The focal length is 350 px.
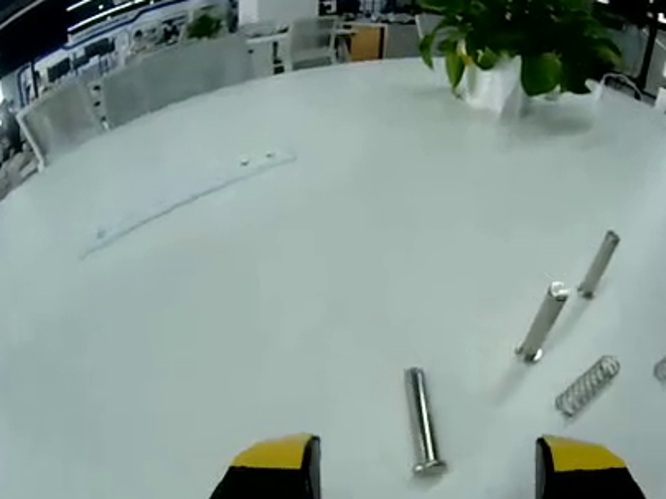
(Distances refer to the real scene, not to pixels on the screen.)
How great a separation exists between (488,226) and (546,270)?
2.76 inches

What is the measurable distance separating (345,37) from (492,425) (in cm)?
452.5

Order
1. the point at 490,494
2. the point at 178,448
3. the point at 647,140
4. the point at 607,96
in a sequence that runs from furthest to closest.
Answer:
the point at 607,96
the point at 647,140
the point at 178,448
the point at 490,494

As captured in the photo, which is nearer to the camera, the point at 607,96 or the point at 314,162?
the point at 314,162

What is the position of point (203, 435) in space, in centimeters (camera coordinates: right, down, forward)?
(-8.0, 10.1, 17.1)

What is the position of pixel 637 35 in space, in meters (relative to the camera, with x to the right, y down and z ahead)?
(4.222, -3.606, 3.045)

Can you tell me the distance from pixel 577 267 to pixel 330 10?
5473 millimetres

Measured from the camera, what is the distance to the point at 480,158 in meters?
0.409

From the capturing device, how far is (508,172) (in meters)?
0.380

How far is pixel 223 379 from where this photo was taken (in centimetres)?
19.9

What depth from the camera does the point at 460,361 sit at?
7.50 inches

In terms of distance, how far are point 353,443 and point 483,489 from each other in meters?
0.071

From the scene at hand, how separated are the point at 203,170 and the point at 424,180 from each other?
283mm

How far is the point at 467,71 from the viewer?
57.1cm

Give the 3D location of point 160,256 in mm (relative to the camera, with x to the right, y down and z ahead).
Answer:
(-166, 2, 305)

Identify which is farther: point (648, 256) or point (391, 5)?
point (391, 5)

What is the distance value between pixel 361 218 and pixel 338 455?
0.209 metres

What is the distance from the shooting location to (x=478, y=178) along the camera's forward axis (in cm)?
36.7

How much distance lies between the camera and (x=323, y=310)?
23.4 cm

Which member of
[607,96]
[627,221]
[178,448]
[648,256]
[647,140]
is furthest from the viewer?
[607,96]

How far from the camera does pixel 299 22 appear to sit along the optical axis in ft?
8.927

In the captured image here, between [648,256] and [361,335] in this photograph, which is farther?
[648,256]

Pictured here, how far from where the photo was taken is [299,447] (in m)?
0.091
